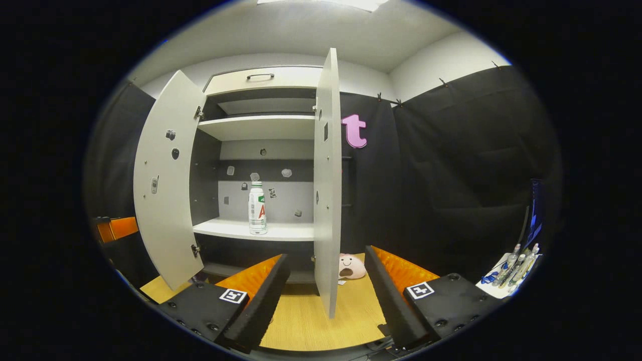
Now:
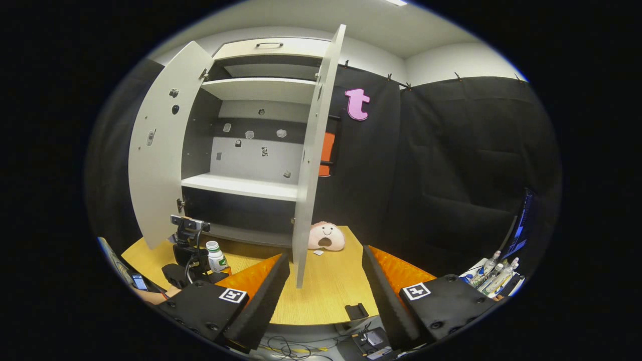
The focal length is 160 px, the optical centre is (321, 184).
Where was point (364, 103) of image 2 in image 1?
[361, 129]
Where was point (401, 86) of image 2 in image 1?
[392, 104]
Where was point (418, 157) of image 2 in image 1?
[423, 174]
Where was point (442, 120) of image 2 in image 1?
[438, 132]
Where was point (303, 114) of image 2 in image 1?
[305, 150]
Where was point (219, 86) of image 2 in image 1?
[216, 126]
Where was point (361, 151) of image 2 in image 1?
[366, 178]
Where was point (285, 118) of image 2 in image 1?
[288, 156]
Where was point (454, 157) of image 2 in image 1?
[457, 166]
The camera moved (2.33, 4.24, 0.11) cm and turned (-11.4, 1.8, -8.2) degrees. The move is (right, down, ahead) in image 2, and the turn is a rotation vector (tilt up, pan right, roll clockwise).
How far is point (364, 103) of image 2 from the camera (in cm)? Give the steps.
Same point in image 1: (361, 129)
Lens distortion: too large to triangulate
Estimated depth ≈ 100.3 cm
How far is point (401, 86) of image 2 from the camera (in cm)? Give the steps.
Same point in image 1: (392, 104)
Lens distortion: too large to triangulate
Estimated depth ≈ 102.1 cm
